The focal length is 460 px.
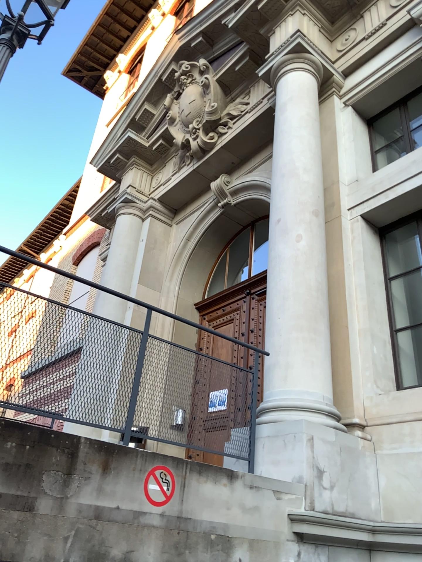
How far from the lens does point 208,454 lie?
3.25 m

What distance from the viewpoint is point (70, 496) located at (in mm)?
2158

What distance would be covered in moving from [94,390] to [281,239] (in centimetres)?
247

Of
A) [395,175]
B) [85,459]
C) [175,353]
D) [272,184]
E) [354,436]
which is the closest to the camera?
[85,459]

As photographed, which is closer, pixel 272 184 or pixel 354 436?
pixel 354 436

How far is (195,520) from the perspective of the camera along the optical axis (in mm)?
2539

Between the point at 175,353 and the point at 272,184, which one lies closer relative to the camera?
the point at 175,353

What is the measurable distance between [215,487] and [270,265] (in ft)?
7.54

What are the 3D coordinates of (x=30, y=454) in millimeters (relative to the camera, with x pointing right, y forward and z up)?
(-815, 2109, -815)

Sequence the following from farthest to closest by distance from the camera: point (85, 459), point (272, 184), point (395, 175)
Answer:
point (272, 184) → point (395, 175) → point (85, 459)

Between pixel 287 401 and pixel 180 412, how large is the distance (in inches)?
38.7

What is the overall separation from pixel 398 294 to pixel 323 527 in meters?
2.54

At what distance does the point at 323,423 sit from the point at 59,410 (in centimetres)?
199

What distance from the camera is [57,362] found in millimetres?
2768

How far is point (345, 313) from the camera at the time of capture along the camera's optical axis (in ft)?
15.0

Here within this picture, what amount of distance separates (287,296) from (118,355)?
181cm

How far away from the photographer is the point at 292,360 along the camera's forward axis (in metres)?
3.93

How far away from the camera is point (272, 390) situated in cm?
384

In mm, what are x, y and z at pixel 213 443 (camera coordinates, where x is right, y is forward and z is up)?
(22, 3348, -1214)

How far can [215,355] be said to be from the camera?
11.8ft

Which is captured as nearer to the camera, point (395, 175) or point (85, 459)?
point (85, 459)

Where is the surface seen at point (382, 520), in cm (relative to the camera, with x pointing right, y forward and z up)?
(121, 327, -173)

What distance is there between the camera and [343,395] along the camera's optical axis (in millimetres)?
4098
